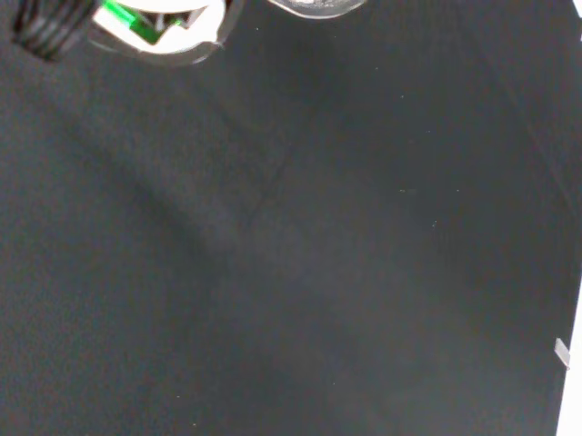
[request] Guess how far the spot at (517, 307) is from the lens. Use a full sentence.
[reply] The spot at (517, 307) appears at a camera distance of 61.3 centimetres.
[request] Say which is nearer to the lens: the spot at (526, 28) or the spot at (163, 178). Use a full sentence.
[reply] Of the spot at (526, 28) and the spot at (163, 178), the camera is closer to the spot at (163, 178).
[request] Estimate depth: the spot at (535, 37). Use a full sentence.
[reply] The distance from the camera to the spot at (535, 37) comes out to 74.0 centimetres.
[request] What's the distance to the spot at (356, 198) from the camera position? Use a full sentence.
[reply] From the lens, the spot at (356, 198) is about 44.7 centimetres away.
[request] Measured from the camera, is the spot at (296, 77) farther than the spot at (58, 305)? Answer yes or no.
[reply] Yes
